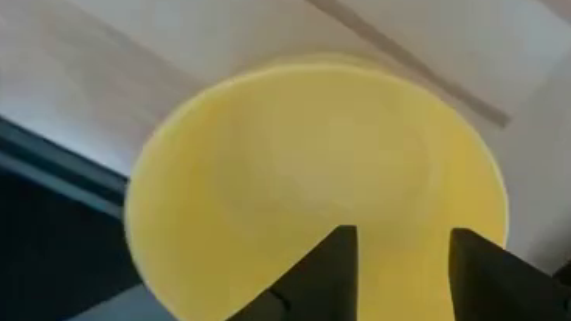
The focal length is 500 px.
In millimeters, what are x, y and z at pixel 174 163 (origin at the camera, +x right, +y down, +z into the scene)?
(-33, 1, 162)

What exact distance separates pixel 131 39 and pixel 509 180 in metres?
0.153

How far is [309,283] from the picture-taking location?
0.078 meters

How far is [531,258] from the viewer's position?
214mm

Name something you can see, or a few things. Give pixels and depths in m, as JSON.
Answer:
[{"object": "loose yellow mini bowl", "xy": [317, 222], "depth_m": 0.201}]

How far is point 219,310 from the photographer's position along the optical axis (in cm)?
18.4

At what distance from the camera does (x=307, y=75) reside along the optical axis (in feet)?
0.484

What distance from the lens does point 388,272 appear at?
0.192 metres

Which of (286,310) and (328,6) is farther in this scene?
(328,6)

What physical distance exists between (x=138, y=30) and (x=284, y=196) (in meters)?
0.079

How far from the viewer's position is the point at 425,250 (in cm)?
18.6

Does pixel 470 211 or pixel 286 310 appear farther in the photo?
pixel 470 211

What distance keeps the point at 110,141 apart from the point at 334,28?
100mm

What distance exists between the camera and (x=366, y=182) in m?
0.192

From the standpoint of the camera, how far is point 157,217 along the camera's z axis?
0.555 feet

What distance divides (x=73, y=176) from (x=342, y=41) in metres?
0.123

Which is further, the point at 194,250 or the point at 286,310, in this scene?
the point at 194,250

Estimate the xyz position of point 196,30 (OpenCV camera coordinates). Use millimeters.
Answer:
(-30, -45, 180)
